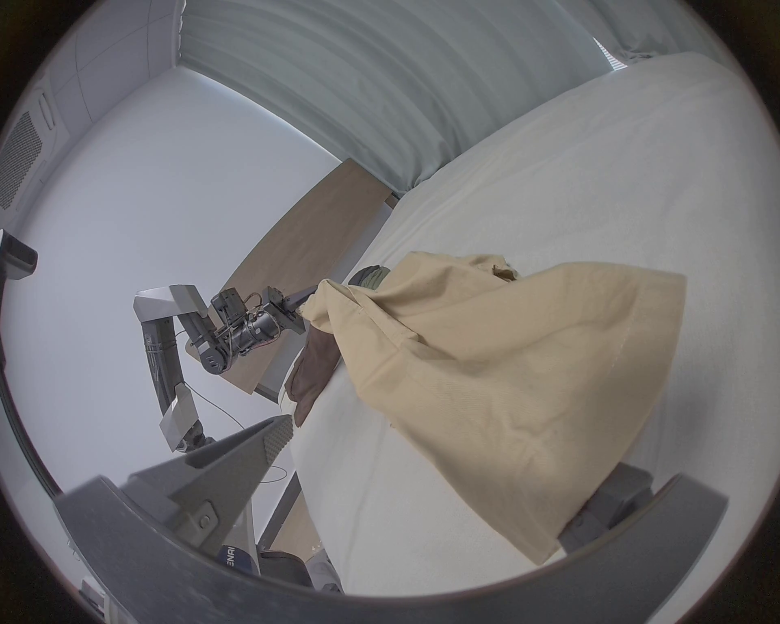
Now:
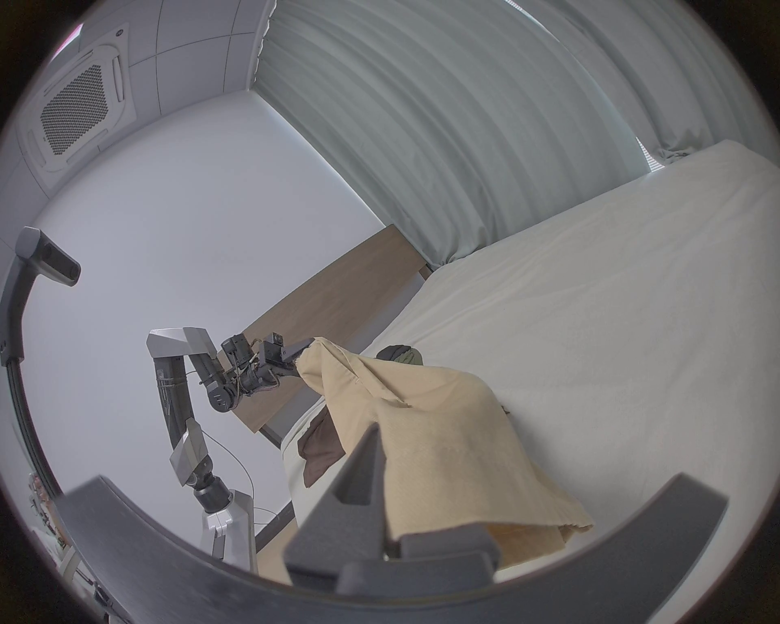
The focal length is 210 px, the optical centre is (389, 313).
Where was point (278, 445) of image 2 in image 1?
[275, 399]
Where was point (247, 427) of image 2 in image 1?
[240, 389]
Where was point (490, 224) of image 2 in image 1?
[451, 138]
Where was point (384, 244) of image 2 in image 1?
[343, 180]
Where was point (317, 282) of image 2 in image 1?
[279, 230]
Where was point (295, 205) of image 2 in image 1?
[243, 160]
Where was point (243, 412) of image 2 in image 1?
[236, 374]
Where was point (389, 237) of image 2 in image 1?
[348, 171]
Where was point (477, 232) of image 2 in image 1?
[438, 148]
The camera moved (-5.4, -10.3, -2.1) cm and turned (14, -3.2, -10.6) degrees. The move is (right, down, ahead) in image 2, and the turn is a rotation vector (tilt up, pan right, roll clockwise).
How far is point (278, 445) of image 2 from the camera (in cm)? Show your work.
Match in image 1: (275, 399)
Lens distortion: too large to triangulate
Depth ≈ 83.0 cm
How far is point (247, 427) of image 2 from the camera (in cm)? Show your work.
Match in image 1: (240, 389)
Lens distortion: too large to triangulate
Depth ≈ 78.9 cm
